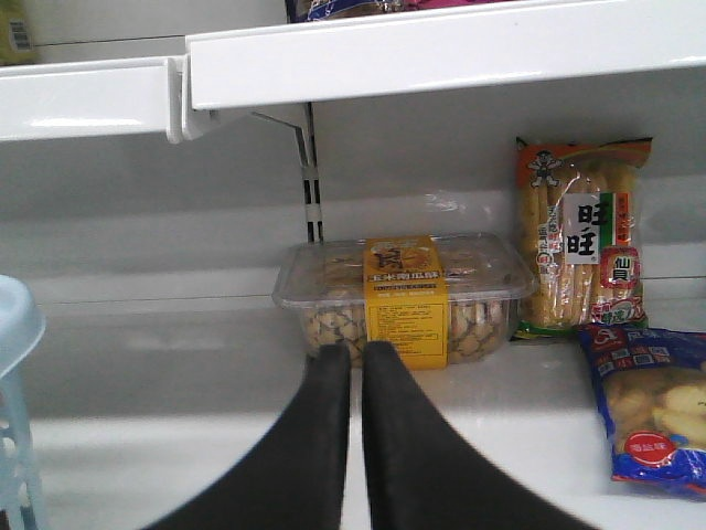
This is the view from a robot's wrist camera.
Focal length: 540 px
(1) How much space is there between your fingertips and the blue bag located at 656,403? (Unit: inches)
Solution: 14.5 inches
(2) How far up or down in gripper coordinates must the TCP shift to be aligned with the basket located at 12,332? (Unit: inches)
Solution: 1.8 inches down
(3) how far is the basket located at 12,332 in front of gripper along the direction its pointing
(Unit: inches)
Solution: 4.0 inches
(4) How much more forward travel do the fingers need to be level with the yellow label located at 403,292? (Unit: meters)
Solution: 0.331 meters
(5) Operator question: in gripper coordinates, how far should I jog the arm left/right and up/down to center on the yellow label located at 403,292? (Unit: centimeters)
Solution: 4.6 centimeters to the right, then 13.7 centimeters down
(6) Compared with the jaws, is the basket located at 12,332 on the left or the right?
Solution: Left
